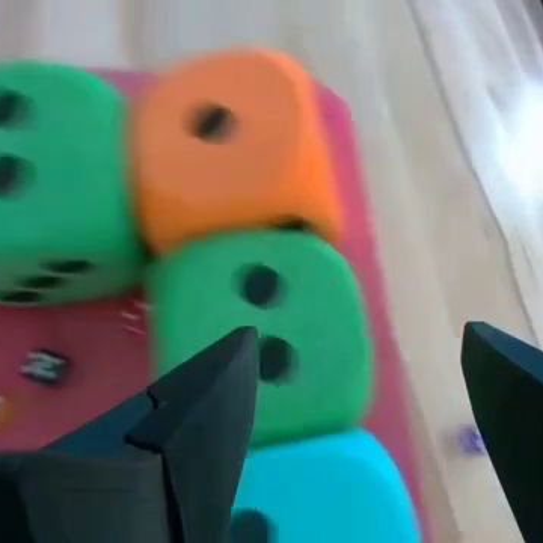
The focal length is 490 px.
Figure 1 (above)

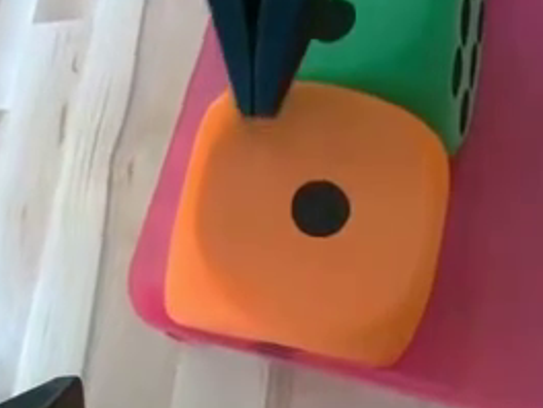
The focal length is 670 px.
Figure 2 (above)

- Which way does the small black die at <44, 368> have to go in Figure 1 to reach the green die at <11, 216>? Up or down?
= up
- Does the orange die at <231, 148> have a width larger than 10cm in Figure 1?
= nope
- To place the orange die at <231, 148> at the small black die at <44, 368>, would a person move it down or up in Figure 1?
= down
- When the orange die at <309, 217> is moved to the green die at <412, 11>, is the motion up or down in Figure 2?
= up
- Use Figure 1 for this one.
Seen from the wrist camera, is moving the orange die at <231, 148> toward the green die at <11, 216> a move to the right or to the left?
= left
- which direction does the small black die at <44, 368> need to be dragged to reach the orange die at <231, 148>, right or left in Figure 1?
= right
